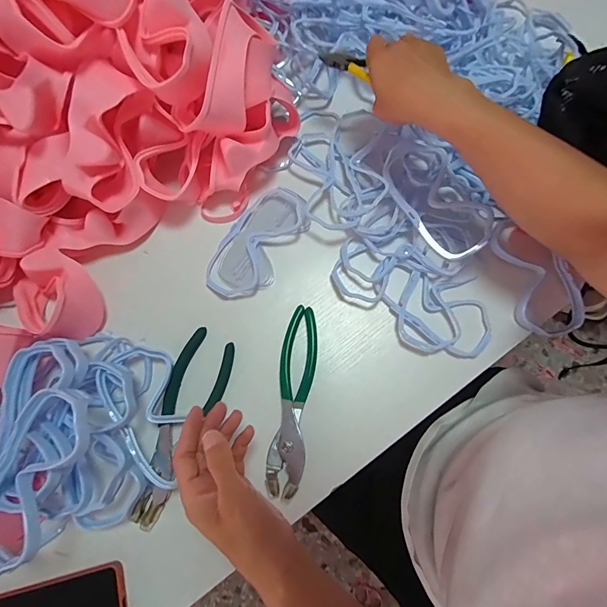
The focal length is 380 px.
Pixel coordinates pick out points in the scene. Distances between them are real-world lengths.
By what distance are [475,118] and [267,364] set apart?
0.325 metres

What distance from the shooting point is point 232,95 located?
1.280 ft

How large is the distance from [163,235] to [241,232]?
0.101 metres

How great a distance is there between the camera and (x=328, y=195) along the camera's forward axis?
0.474 metres

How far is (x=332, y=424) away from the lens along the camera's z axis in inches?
17.19

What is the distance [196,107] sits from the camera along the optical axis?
1.398ft

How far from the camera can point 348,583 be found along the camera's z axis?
1047 mm

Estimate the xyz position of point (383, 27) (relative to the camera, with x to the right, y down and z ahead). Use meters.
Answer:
(0.105, -0.363, 0.496)

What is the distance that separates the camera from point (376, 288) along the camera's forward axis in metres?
0.447

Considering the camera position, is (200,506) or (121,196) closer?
(200,506)

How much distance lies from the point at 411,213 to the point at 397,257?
0.176 ft

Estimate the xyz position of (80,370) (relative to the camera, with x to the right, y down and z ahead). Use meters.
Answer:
(-0.219, 0.066, 0.370)

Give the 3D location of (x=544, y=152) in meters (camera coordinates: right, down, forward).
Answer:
(0.208, -0.130, 0.324)

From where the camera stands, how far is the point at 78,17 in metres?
0.360

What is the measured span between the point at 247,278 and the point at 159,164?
0.572 ft

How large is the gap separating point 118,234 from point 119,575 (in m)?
0.362

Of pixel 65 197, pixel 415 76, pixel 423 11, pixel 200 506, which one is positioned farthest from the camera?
pixel 423 11

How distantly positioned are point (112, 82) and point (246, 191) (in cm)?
17.5

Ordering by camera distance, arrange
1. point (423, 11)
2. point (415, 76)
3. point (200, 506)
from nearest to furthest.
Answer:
1. point (200, 506)
2. point (415, 76)
3. point (423, 11)

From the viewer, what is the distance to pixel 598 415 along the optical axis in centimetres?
24.1

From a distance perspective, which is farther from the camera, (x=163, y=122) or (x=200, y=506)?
(x=163, y=122)

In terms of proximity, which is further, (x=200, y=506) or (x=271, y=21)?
(x=271, y=21)

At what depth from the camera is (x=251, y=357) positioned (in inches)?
17.53
